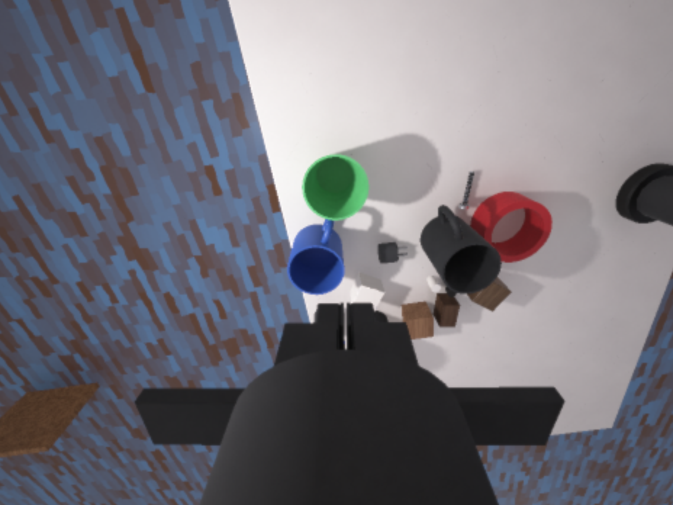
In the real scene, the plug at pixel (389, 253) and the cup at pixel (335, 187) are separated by 13 centimeters, point to point.
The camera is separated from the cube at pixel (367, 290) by 49 centimeters.
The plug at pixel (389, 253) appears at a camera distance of 47 centimeters.
